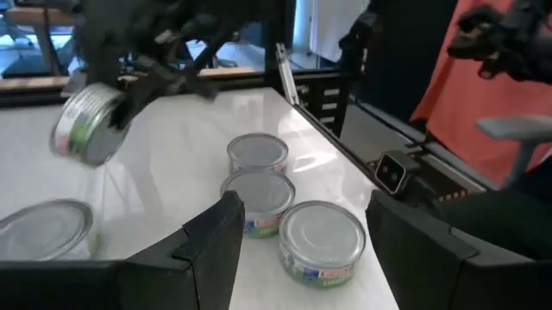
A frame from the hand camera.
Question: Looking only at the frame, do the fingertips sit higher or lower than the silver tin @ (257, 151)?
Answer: lower

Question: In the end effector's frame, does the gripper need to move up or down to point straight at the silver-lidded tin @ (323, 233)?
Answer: down

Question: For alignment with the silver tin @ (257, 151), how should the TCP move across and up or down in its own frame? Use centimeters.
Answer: left by 4.1 / down by 6.8

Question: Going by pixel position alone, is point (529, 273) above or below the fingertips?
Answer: below

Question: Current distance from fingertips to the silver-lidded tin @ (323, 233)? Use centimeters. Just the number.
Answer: 17.7

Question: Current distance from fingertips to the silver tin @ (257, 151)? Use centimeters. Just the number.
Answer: 28.3

